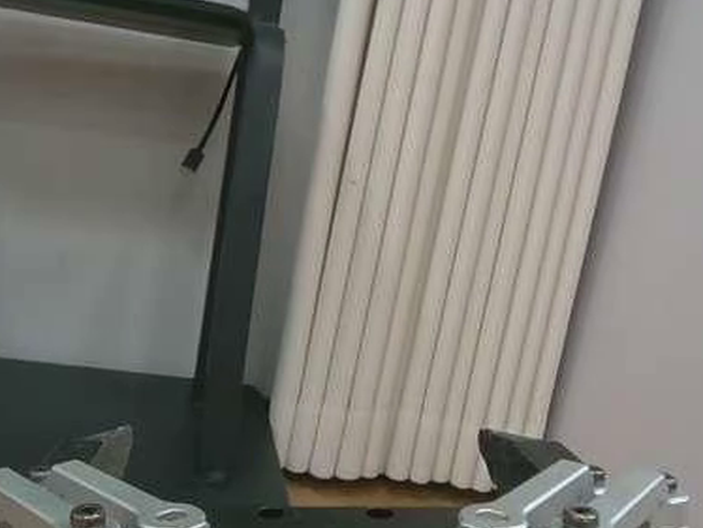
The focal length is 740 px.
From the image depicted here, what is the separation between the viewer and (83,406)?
90.7 cm

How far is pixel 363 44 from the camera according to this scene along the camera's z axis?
0.904 meters

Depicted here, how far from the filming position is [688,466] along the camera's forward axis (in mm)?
812

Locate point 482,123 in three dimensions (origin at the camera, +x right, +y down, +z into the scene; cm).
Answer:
(16.0, -17.5, 93.6)

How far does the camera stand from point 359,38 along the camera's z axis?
0.901 m

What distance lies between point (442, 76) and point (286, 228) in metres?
0.298

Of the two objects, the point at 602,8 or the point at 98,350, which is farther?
the point at 98,350

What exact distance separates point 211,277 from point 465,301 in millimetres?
334

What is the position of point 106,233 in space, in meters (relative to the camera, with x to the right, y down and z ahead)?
(-0.352, -0.043, 1.025)

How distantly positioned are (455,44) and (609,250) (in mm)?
334

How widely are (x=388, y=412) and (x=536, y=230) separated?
0.308 meters

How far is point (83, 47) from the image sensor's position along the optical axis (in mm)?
964

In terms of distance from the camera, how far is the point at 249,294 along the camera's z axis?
0.795 metres

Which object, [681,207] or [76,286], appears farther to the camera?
[76,286]

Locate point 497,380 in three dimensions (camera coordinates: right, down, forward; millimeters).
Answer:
(193, 157, 1010)

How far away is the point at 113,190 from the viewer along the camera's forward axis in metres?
1.014

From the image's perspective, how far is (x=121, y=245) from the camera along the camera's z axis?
1033 mm

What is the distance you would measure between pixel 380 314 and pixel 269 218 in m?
0.214

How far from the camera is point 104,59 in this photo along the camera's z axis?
972mm

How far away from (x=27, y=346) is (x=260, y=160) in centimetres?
51.2
